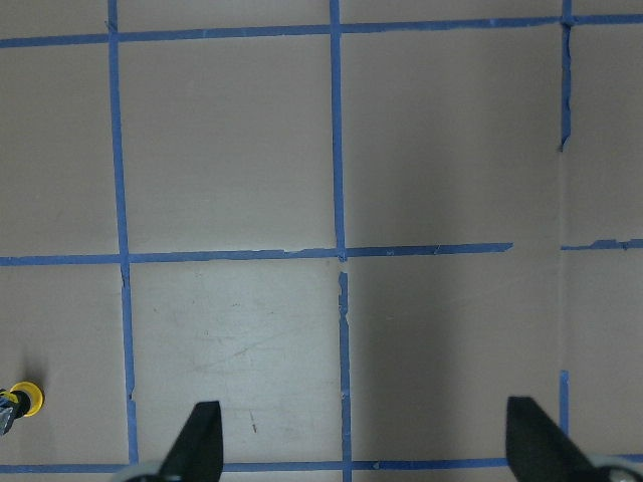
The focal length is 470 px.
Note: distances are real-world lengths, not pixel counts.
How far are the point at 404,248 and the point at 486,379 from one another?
0.558ft

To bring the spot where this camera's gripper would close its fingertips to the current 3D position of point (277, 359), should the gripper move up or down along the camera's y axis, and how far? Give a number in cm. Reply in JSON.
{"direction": "down", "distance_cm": 7.2}

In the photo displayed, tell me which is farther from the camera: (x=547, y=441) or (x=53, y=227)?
(x=53, y=227)

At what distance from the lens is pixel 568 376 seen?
509 millimetres

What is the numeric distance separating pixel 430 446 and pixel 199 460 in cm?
45.6

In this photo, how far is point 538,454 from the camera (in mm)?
123

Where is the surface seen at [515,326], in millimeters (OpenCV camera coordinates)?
(209, 92, 508)

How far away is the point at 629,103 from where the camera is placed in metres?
0.493

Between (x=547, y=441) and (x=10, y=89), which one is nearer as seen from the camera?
(x=547, y=441)

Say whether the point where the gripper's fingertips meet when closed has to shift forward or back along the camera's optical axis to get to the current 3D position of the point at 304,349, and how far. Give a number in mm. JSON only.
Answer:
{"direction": "forward", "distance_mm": 354}

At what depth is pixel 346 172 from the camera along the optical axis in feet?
1.653

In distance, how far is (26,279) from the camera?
1.697 feet

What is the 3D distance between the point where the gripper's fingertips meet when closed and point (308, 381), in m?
0.370

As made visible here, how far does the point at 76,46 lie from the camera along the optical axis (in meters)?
0.503

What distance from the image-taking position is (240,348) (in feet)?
1.693

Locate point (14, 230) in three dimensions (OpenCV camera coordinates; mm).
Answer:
(-343, -14, 515)

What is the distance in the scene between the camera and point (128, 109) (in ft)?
1.659

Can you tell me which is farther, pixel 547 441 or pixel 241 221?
pixel 241 221

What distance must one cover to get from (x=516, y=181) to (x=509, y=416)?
1.334 feet

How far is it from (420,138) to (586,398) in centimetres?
33.8

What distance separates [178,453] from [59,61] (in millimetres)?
526

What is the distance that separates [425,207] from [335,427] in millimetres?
263

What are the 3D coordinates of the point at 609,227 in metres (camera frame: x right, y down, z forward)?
(0.307, -0.017, 0.500)

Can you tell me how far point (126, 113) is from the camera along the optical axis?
50.6cm

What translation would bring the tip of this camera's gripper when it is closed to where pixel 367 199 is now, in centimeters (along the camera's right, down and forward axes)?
(3.4, -10.5, 34.5)
